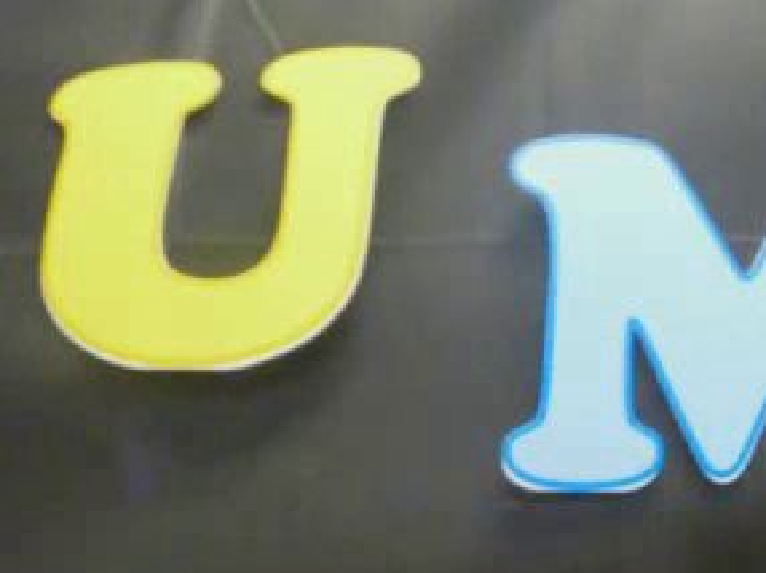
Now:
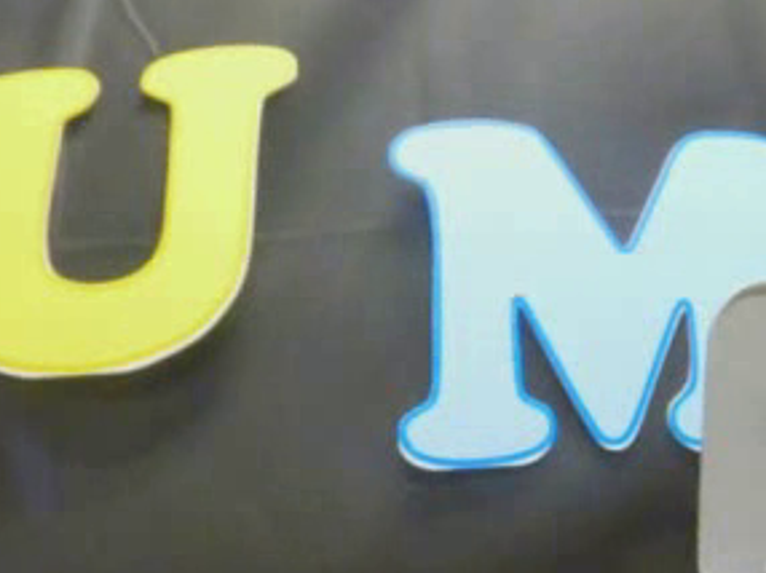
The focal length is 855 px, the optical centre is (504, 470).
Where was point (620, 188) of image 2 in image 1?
[743, 213]
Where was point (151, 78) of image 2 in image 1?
[272, 76]
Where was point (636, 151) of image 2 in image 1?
[761, 175]
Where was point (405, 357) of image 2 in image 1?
[516, 373]
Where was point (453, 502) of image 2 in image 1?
[553, 523]
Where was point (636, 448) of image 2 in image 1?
[742, 482]
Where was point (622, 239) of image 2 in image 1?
[743, 266]
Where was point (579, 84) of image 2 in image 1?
[706, 103]
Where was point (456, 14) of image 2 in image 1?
[582, 25]
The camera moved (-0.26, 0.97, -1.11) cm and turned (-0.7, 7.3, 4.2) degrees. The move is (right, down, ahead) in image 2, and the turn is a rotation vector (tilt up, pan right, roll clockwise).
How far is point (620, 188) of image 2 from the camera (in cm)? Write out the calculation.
Same point in image 1: (743, 213)
Lens distortion: too large to triangulate
Depth by eye: about 74.1 cm
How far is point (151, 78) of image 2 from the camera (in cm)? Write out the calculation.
Same point in image 1: (272, 76)
Lens distortion: too large to triangulate
Depth by eye: about 67.0 cm
